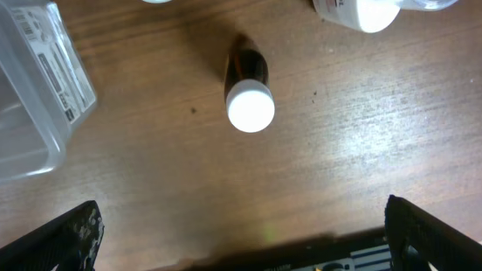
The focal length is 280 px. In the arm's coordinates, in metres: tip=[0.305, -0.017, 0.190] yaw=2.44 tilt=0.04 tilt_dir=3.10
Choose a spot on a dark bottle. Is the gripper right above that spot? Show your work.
Dark bottle: at (249, 100)
Going straight down, the gripper lands at: (228, 115)
Offset right in the picture: about 0.011 m
Offset up in the picture: about 0.010 m
Picture right, in the arm's axes = (cos(yaw), sin(yaw)) = (cos(2.44), sin(2.44)) = (-0.764, 0.645)
Picture up, in the arm's axes = (-sin(yaw), cos(yaw)) = (-0.645, -0.764)
Move = offset right * picture right + offset up * picture up = 0.011 * (-0.764, 0.645) + 0.010 * (-0.645, -0.764) = (-0.015, -0.001) m
New position = tip + move = (0.305, -0.017) + (-0.015, -0.001) = (0.290, -0.018) m
Distance to move = sqrt((-0.015)^2 + (-0.001)^2) = 0.015 m
Lined up (within 0.02 m)? 0.015 < 0.02, so yes
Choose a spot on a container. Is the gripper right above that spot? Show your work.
Container: at (26, 100)
Going straight down, the gripper lands at: (228, 115)
Offset right in the picture: about -0.132 m
Offset up in the picture: about 0.005 m
Picture right, in the arm's axes = (cos(yaw), sin(yaw)) = (cos(2.44), sin(2.44)) = (-0.764, 0.645)
Picture up, in the arm's axes = (-sin(yaw), cos(yaw)) = (-0.645, -0.764)
Move = offset right * picture right + offset up * picture up = -0.132 * (-0.764, 0.645) + 0.005 * (-0.645, -0.764) = (0.098, -0.089) m
New position = tip + move = (0.305, -0.017) + (0.098, -0.089) = (0.403, -0.106) m
Distance to move = sqrt(0.098^2 + (-0.089)^2) = 0.132 m
Lined up (within 0.02 m)? 0.132 >= 0.02, so no
